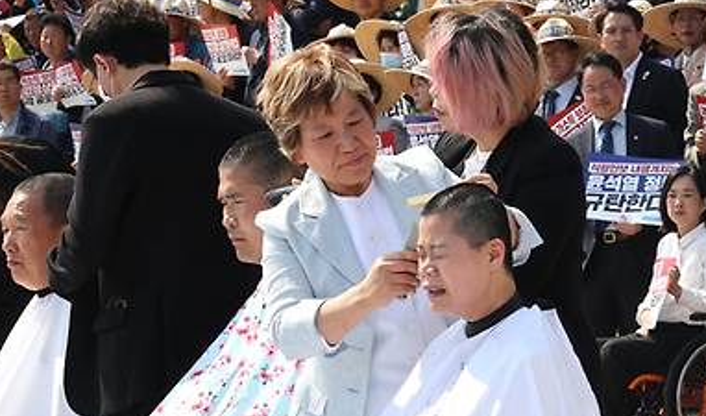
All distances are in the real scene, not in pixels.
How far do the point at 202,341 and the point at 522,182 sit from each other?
195 cm

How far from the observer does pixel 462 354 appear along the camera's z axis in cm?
791

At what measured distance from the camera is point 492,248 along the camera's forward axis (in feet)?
25.6

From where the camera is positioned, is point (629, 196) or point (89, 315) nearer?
point (89, 315)

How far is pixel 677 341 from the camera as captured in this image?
14865 mm

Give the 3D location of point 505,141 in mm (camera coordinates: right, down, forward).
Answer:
(356, -155, 8374)

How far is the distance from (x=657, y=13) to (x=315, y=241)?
9430 mm

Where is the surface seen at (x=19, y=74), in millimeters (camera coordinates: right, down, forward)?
(-2088, -833, 22490)

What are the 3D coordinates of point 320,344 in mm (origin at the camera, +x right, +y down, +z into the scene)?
(-74, 314, 8249)

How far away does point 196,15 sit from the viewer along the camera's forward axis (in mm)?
22725

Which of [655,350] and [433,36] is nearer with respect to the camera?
[433,36]

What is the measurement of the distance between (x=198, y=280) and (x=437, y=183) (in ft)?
4.81

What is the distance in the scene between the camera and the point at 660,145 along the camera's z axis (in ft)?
51.9

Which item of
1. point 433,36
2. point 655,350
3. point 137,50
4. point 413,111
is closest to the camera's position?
point 433,36

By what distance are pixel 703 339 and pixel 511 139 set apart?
6234 mm

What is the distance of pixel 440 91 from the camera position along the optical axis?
27.7 ft

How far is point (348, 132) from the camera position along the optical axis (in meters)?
8.57

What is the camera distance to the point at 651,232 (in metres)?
16.1

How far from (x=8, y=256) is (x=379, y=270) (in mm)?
2845

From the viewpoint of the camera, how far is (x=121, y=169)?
31.7 ft

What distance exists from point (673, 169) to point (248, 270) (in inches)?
212

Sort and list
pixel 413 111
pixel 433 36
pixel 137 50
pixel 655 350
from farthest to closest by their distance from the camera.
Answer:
pixel 413 111 → pixel 655 350 → pixel 137 50 → pixel 433 36
